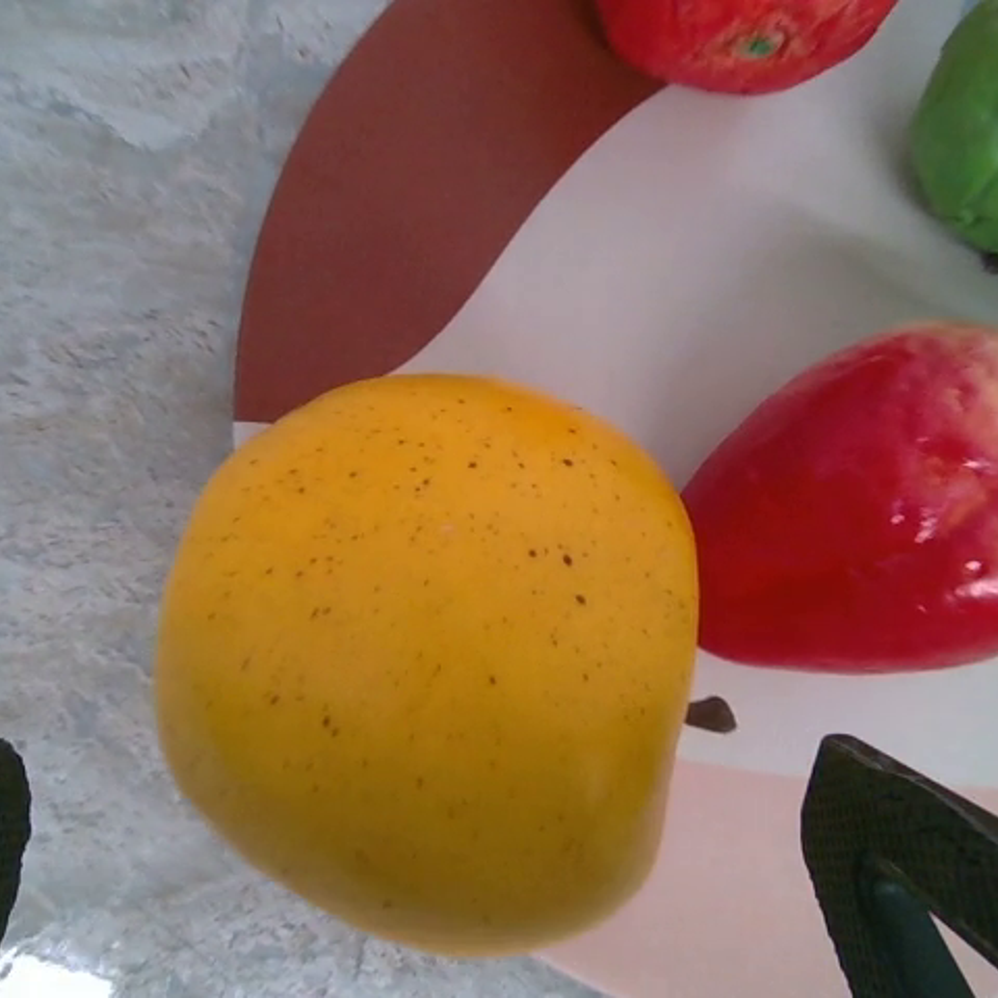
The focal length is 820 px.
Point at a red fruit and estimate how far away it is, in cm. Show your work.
Location: (886, 522)
Opposite edges: (877, 337), (877, 672)
Apparent span = 672 - 337 = 335 px
Physical span ≈ 5.8 cm
Distance from the camera = focal length * physical span / apparent span = 820 * 5.8 / 335 = 14.2 cm
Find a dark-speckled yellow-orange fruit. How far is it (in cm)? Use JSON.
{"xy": [429, 655], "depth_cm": 9.3}
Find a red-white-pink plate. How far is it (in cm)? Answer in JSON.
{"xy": [720, 250], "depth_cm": 17.4}
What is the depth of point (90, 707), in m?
0.154
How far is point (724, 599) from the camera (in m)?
0.148
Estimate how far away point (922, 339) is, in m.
0.135
